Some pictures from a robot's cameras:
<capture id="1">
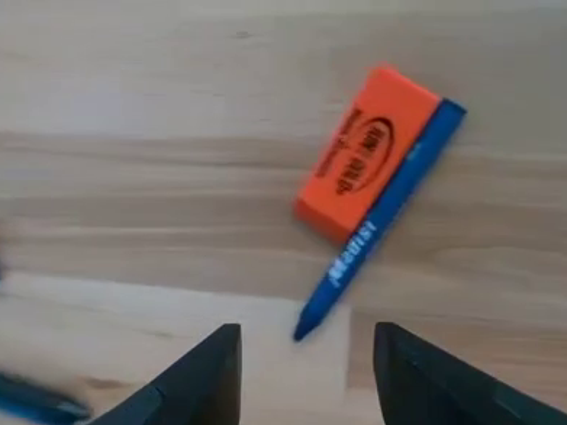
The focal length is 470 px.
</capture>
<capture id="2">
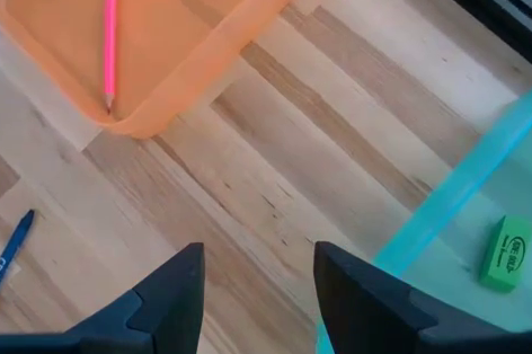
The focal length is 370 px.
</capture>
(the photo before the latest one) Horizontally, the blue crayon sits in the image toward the right.
